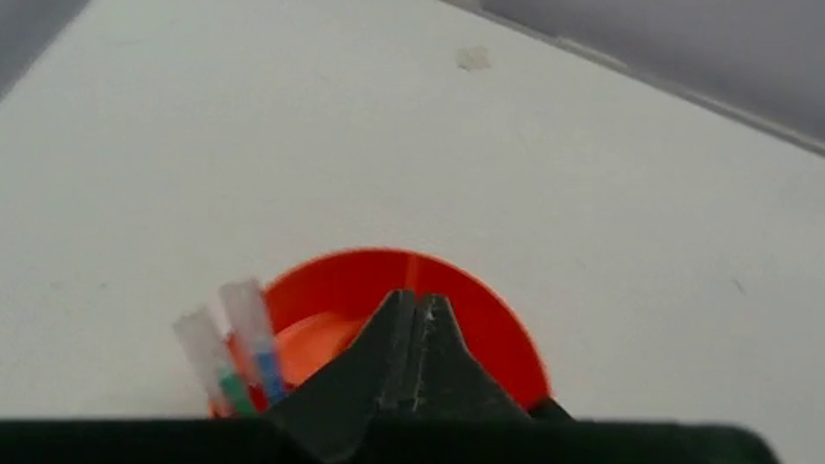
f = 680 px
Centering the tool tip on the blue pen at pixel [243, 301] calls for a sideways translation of 2.9 in to the left.
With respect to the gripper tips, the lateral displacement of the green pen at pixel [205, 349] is 3.5 in to the left.
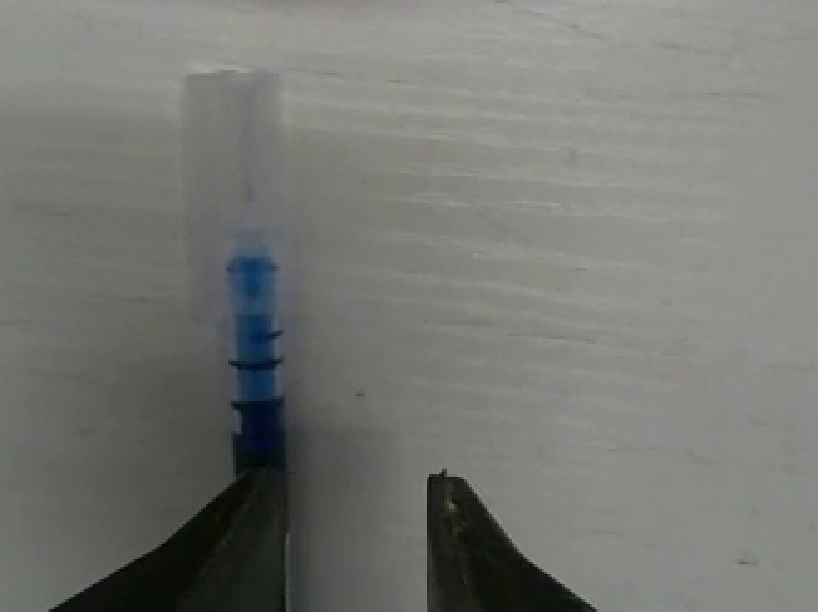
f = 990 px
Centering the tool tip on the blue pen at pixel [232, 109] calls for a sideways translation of 0.8 in to the left.
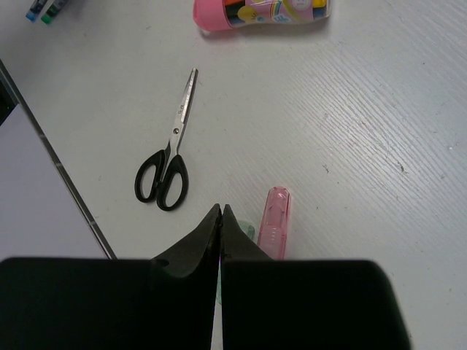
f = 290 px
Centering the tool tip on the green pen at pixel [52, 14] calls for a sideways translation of 9.7 in to the left.
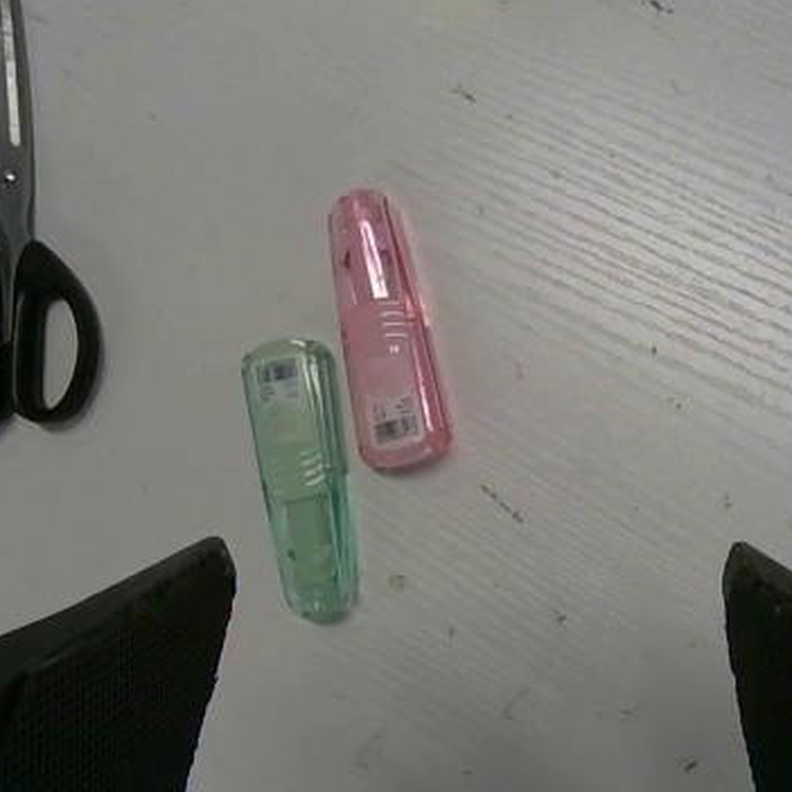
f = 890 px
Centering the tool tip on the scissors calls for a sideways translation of 6.4 in to the left.
